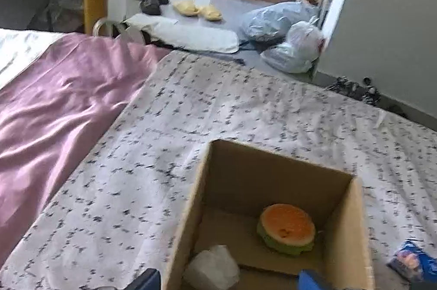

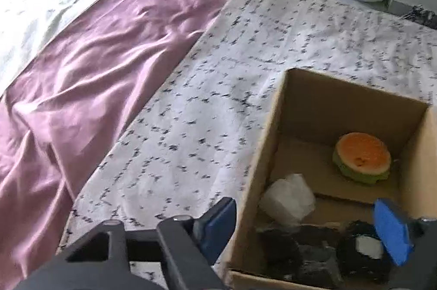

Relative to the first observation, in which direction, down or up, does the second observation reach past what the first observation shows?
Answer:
down
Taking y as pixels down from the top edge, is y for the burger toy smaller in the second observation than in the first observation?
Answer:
yes
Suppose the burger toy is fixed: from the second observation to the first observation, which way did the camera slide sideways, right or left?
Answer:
right
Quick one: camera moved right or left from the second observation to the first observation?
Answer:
right
